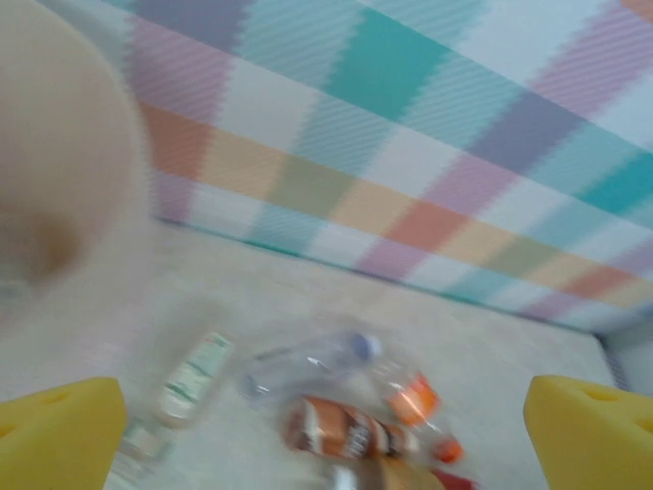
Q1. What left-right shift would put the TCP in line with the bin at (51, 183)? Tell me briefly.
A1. 8.0 inches to the left, approximately.

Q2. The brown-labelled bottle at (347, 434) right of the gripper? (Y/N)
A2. Y.

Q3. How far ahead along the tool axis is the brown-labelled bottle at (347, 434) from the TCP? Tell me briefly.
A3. 8.7 inches more.

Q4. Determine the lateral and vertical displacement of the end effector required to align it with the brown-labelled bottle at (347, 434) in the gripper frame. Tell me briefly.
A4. It's 1.1 inches to the right and 11.4 inches down.

